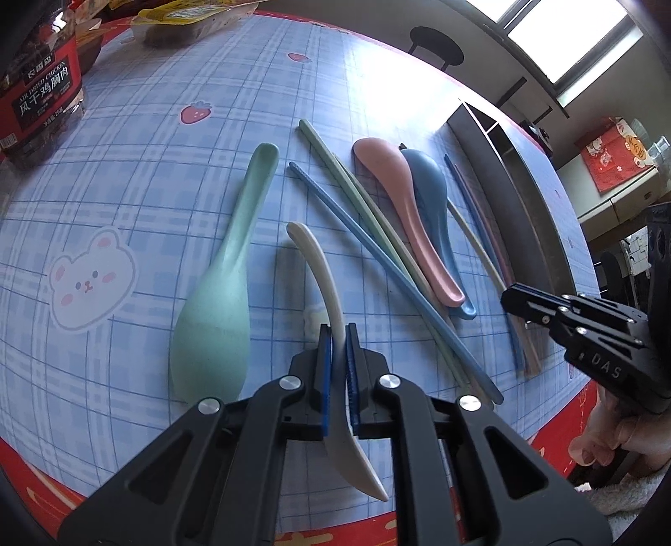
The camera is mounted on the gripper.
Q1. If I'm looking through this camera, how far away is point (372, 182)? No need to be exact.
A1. Approximately 18 centimeters.

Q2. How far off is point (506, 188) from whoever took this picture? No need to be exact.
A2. The camera is 21 centimeters from point (506, 188).

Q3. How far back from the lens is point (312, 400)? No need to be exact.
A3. 8 centimeters.

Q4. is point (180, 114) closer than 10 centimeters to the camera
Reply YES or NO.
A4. NO.

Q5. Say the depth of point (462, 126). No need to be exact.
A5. That's 26 centimeters.

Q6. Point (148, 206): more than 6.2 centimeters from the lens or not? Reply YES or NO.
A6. YES.

